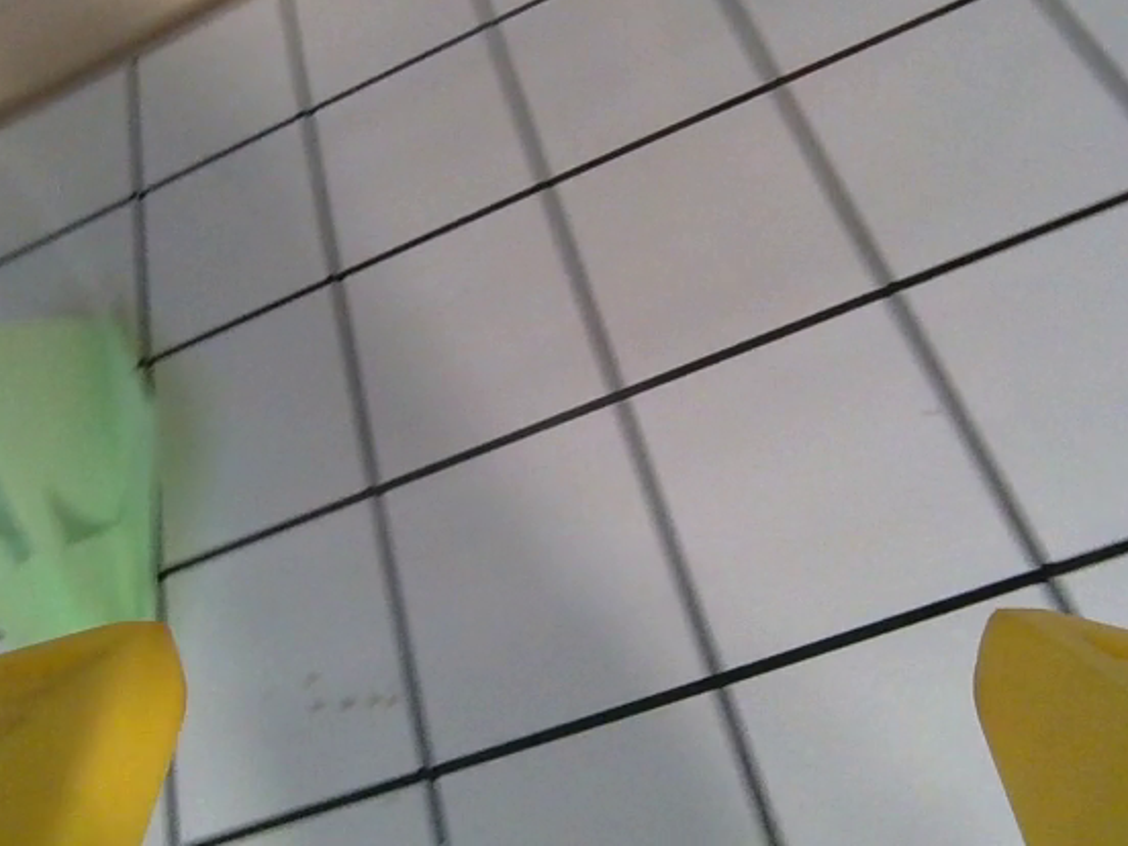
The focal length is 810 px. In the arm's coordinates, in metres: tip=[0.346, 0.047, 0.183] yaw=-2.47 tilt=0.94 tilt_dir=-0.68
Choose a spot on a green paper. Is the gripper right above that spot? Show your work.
Green paper: at (50, 534)
Where the gripper would land: (742, 710)
Error right in the picture ≈ -0.251 m
Error up in the picture ≈ 0.067 m
Picture right, in the arm's axes = (cos(yaw), sin(yaw)) = (cos(-2.47), sin(-2.47)) = (-0.783, -0.622)
Picture up, in the arm's axes = (-sin(yaw), cos(yaw)) = (0.622, -0.783)
Move = error right * picture right + error up * picture up = -0.251 * (-0.783, -0.622) + 0.067 * (0.622, -0.783) = (0.238, 0.104) m
New position = tip + move = (0.346, 0.047) + (0.238, 0.104) = (0.584, 0.151) m
Length of the move = sqrt(0.238^2 + 0.104^2) = 0.260 m
Lined up (within 0.02 m)? 0.260 >= 0.02, so no
